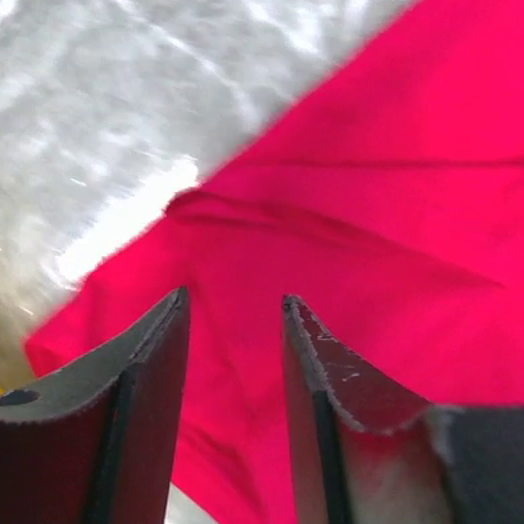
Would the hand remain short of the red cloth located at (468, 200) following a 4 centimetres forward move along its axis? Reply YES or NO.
YES
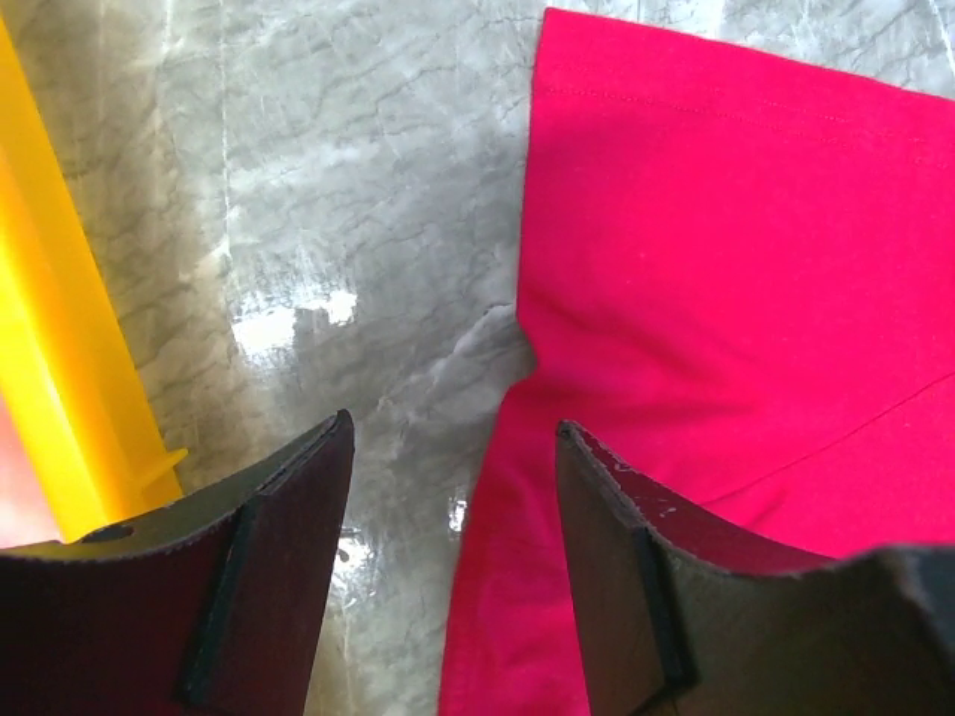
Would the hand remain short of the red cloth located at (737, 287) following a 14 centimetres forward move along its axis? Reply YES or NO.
NO
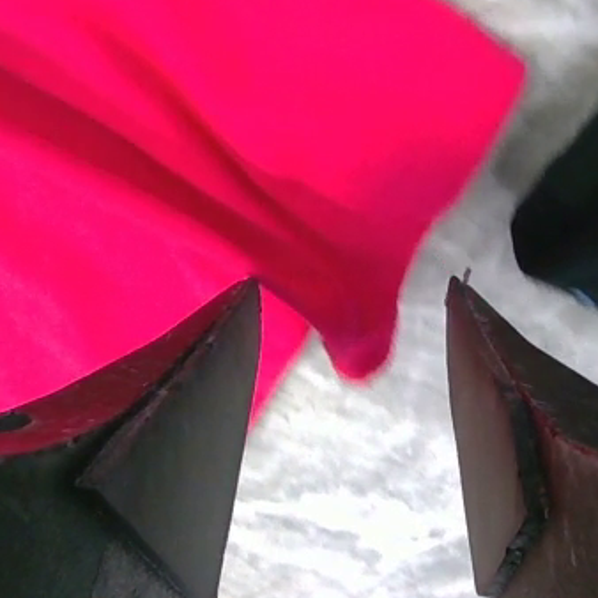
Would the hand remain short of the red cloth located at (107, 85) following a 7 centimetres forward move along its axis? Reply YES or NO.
NO
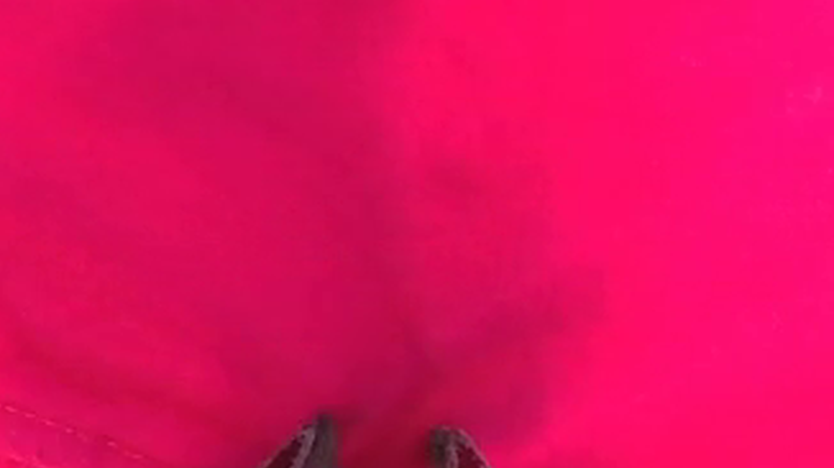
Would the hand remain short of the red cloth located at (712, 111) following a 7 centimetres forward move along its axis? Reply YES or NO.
NO
